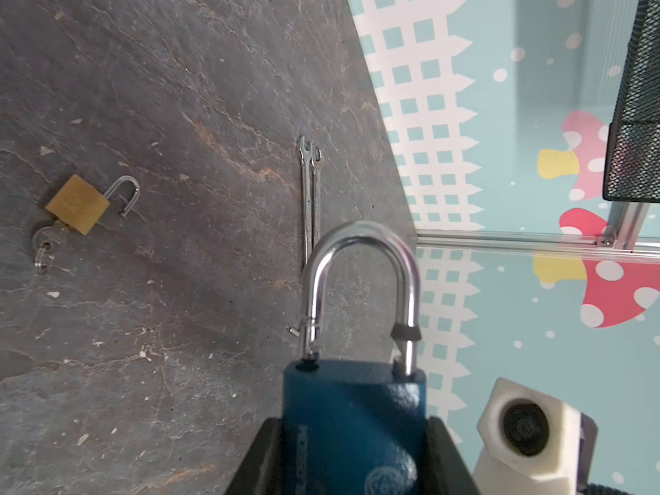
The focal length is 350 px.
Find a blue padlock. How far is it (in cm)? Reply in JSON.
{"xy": [352, 405], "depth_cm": 8.4}
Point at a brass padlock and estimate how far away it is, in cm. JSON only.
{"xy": [78, 204], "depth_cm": 20.2}
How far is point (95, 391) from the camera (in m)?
0.22
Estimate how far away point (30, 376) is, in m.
0.19
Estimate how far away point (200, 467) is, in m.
0.30
